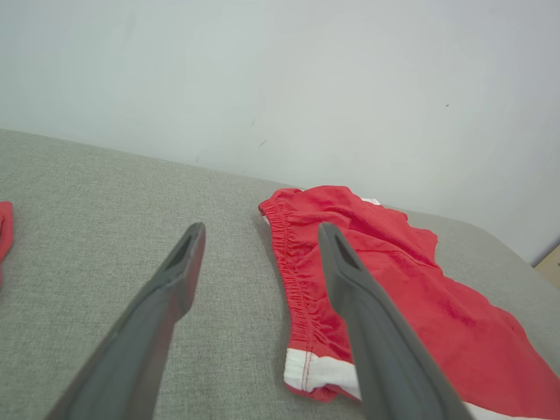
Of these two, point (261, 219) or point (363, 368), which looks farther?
point (261, 219)

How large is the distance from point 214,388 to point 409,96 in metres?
0.64

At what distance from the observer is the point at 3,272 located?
0.17m

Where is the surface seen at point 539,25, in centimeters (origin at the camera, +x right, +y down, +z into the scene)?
(54.5, -38.6, 59.7)

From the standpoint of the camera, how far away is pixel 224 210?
31.1cm

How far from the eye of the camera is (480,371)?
0.26 meters

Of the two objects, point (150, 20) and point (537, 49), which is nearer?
point (150, 20)

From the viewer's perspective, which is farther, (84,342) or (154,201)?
(154,201)

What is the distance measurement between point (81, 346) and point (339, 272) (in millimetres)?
161

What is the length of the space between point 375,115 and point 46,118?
0.62 m

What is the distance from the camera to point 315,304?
23.1 cm

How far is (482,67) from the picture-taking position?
61.8 cm

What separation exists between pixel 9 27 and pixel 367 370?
0.60 m

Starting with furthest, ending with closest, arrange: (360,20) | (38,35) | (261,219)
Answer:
(360,20)
(38,35)
(261,219)

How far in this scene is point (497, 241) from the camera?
0.62m

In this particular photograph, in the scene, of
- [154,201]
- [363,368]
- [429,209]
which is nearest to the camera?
[363,368]

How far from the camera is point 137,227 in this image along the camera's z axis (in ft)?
0.80

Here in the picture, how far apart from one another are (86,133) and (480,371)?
2.064 ft

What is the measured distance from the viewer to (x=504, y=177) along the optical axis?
0.82m

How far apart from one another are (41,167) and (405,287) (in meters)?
0.39

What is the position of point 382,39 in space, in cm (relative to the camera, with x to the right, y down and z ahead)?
(18.8, -31.5, 52.7)

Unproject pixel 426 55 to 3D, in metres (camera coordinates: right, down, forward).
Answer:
(0.287, -0.304, 0.569)

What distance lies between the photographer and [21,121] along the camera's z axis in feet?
1.44
